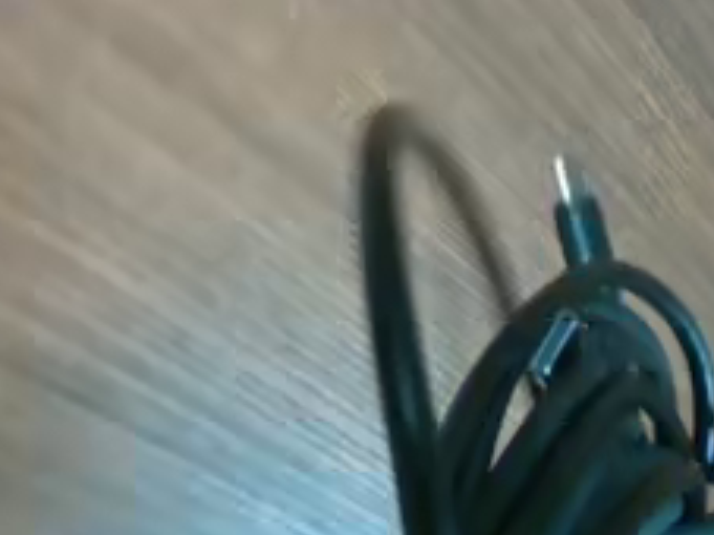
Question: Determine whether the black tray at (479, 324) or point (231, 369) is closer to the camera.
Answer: not in the image

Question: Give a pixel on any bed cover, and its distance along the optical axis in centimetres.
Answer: can't see any bed cover

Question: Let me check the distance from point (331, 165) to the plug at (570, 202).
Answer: roughly 7.9 cm

